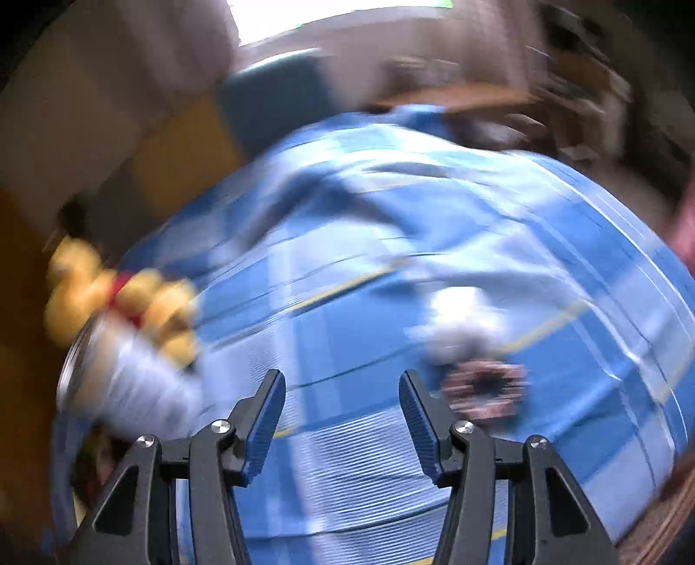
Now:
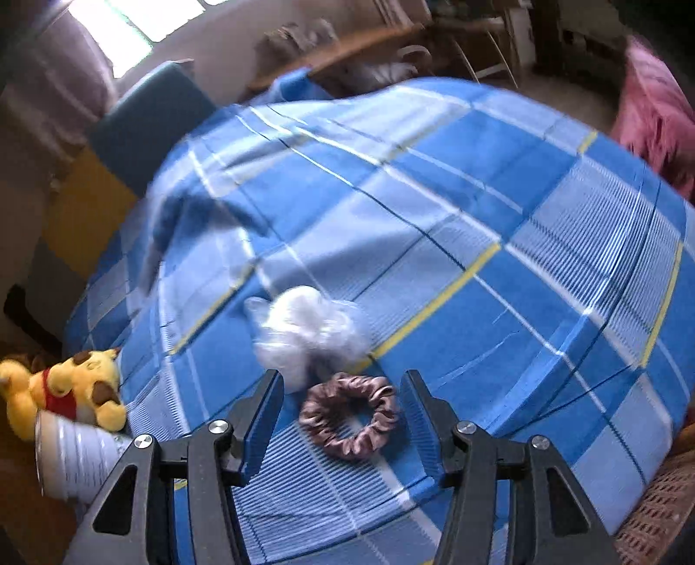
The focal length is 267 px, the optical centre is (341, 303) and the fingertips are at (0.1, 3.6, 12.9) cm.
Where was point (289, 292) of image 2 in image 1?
[451, 289]
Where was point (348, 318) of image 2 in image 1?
[495, 319]
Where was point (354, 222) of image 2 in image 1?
[491, 254]
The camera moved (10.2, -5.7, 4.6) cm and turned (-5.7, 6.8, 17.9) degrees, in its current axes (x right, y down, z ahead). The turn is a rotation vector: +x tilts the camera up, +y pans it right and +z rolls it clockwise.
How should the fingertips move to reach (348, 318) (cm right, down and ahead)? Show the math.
In image 1: (495, 319)
Lens distortion: too large to triangulate
Estimated depth ≈ 18.2 cm
Right of the camera = (x − centre x) × depth / focal length = (348 − 341) × 18.2 / 267 = 0.5 cm
Down from the camera = (y − centre y) × depth / focal length = (318 − 303) × 18.2 / 267 = 1.0 cm
From the fingertips = (right, down, depth) − fingertips = (0.5, 1.0, 18.2) − (0.1, 3.6, 12.9) = (0.4, -2.6, 5.3) cm
Between the fingers? no
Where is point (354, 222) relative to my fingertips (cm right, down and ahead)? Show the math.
In image 1: (491, 254)
Lens distortion: too large to triangulate
Estimated depth ≈ 24.1 cm
Right of the camera ≈ 1.2 cm
Down from the camera ≈ -7.6 cm
From the fingertips = (right, down, depth) − fingertips = (1.2, -7.6, 24.1) − (0.1, 3.6, 12.9) = (1.1, -11.2, 11.2) cm
Between the fingers? no
